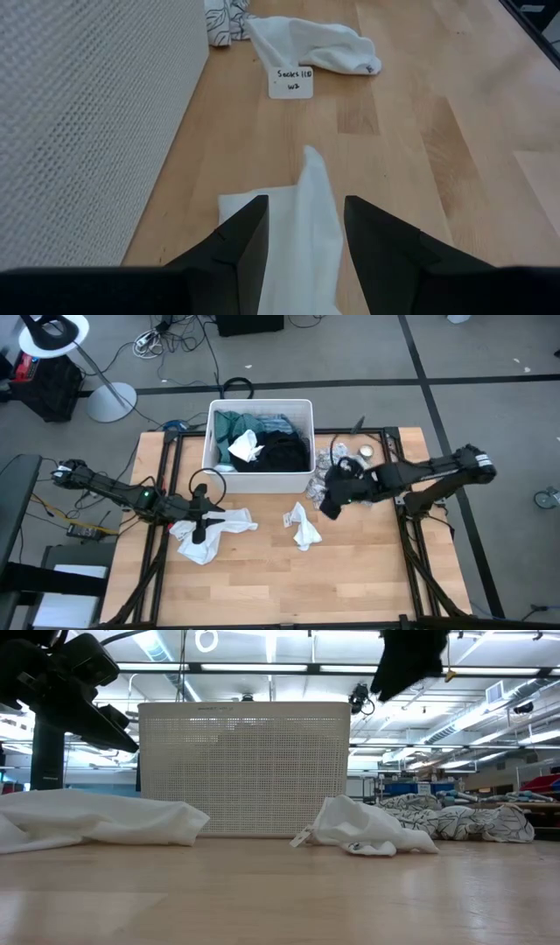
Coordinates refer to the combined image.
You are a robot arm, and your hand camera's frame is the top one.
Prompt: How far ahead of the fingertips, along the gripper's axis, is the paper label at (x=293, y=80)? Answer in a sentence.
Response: Ignoring sideways offset, the paper label at (x=293, y=80) is ahead of the fingertips along the gripper's pointing direction by 22.7 cm.

